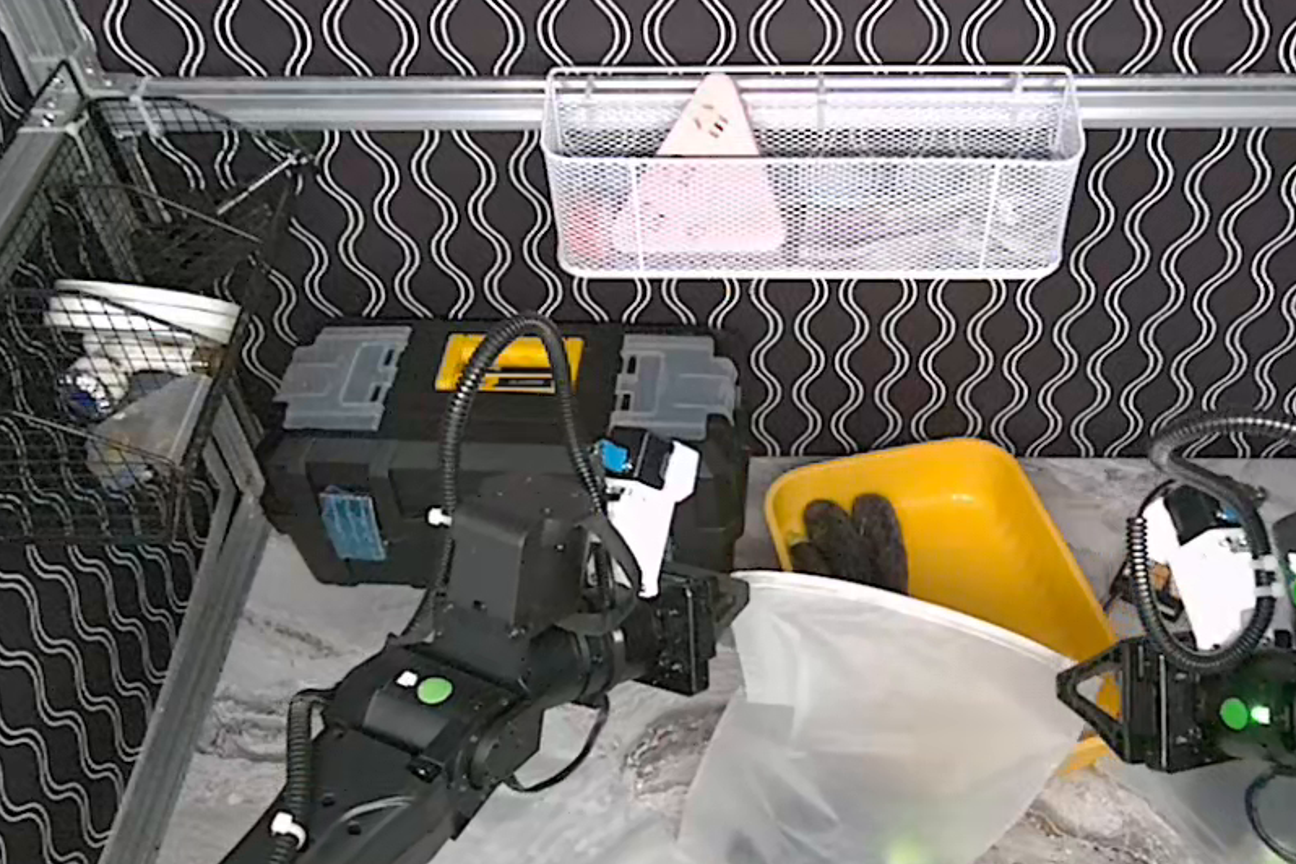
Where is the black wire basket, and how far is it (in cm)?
(86, 356), 88.2 cm
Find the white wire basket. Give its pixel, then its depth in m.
(668, 171), 0.917 m
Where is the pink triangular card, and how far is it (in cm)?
(705, 190), 88.0 cm
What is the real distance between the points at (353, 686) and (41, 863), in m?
0.544
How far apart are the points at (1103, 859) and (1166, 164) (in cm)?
58.0
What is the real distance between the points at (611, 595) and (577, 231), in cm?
36.7
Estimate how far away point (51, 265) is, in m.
0.951
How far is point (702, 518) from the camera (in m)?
1.019
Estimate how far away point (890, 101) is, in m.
0.930
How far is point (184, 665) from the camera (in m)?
1.143
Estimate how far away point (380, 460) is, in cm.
99.8
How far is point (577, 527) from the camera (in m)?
0.591
